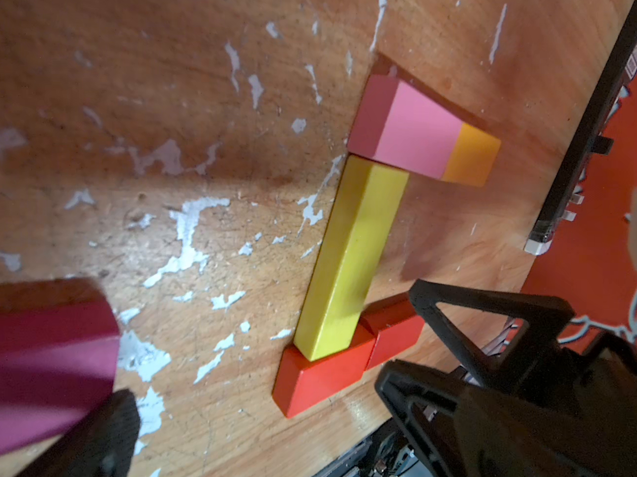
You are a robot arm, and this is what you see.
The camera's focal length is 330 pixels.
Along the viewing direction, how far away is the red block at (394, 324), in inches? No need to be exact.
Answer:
8
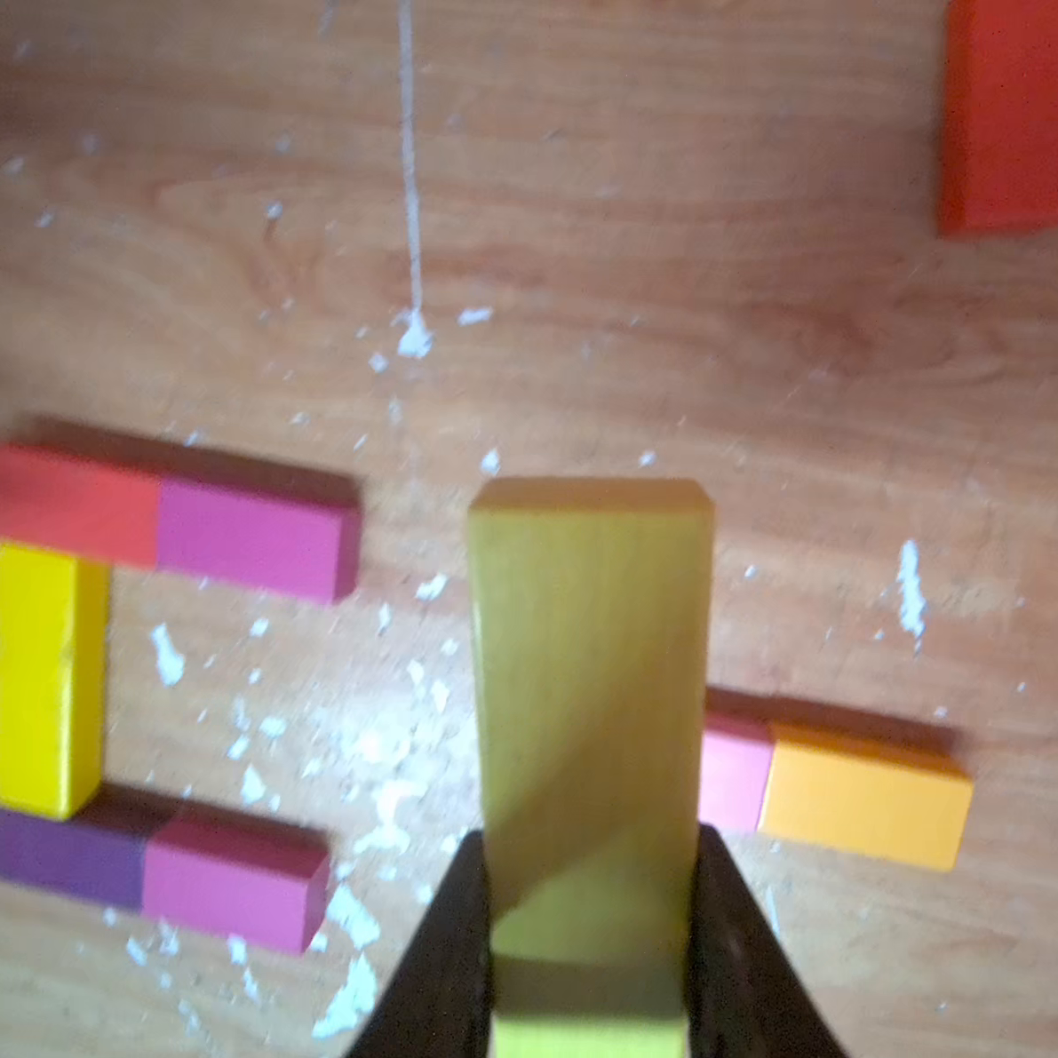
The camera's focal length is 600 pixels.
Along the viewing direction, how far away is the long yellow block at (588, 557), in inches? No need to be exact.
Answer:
3
